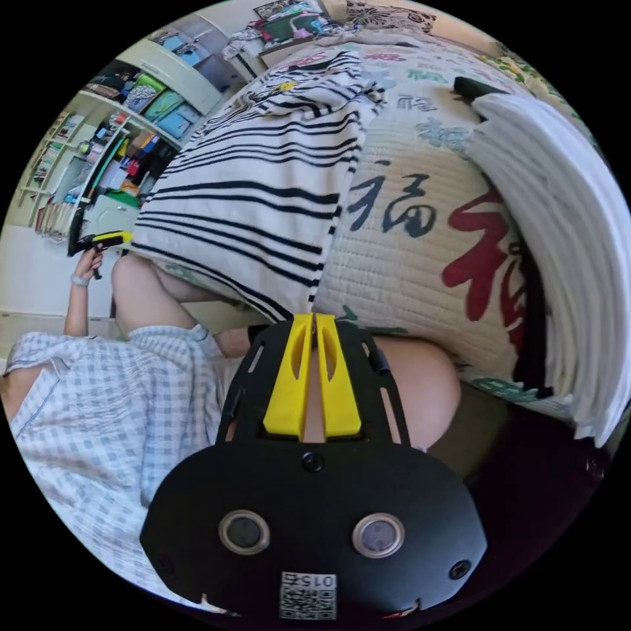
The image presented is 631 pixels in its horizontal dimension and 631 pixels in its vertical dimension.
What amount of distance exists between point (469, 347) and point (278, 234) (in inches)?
9.22

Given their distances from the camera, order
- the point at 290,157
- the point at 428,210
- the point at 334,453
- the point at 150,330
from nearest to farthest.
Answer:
the point at 334,453 < the point at 428,210 < the point at 290,157 < the point at 150,330

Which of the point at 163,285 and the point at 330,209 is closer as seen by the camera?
the point at 330,209

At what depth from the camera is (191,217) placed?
0.807 ft

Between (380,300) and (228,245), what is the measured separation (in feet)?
0.672

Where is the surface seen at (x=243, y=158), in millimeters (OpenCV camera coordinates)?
(-107, -239, 202)

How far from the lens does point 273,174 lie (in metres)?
0.189

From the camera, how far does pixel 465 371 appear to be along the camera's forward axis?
6.86 inches

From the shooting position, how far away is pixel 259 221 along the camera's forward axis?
197mm

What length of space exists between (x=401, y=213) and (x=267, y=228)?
0.477 feet

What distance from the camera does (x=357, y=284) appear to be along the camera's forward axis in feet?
0.586

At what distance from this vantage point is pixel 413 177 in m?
0.147

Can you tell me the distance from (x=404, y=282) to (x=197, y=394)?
1.112ft

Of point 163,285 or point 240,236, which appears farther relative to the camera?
point 163,285

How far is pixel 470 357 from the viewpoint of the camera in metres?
0.151

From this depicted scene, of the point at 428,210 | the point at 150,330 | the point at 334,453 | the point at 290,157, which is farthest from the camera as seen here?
the point at 150,330

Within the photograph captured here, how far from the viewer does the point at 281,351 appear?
88 mm

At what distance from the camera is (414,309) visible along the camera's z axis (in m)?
0.160

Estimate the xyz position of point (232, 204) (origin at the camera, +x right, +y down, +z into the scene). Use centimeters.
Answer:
(-11.4, -15.8, 21.3)

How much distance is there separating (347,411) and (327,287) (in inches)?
5.84

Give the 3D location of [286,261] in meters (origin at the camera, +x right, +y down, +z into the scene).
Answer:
(-0.030, -0.062, 0.192)

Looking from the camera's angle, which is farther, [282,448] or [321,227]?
[321,227]

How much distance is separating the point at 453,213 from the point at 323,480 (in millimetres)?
220
